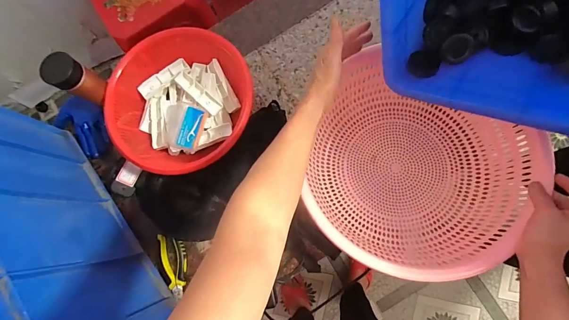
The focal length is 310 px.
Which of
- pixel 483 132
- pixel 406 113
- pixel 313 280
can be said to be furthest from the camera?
pixel 313 280

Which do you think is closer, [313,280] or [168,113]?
[168,113]

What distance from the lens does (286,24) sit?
0.73 metres

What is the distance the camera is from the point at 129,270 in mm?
567

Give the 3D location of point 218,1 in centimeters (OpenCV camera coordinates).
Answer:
(-30.0, -71.9, 140.5)

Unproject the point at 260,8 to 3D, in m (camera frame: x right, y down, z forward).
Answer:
(-0.057, -0.363, 0.745)

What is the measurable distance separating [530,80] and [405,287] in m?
0.95

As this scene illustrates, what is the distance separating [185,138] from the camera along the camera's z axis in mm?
616

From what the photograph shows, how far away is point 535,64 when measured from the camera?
450 mm

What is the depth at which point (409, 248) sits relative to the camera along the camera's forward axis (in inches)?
21.82

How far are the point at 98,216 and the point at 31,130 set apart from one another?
0.728 feet

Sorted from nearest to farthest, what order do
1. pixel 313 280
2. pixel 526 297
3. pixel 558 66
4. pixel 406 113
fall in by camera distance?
pixel 526 297 < pixel 558 66 < pixel 406 113 < pixel 313 280

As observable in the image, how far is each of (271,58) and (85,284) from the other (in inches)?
21.99

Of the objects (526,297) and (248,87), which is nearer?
(526,297)

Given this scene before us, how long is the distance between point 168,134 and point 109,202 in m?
0.21

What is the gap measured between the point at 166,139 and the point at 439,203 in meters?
0.56

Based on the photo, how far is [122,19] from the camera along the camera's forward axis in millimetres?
1001

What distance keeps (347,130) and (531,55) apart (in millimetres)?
316

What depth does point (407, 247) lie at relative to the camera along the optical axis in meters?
0.56

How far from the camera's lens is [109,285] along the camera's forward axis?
503 mm

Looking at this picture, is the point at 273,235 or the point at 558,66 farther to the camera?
the point at 558,66

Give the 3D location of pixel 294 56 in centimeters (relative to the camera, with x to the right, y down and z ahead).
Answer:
(2.3, -23.6, 70.8)

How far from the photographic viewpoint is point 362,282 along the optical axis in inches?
45.39
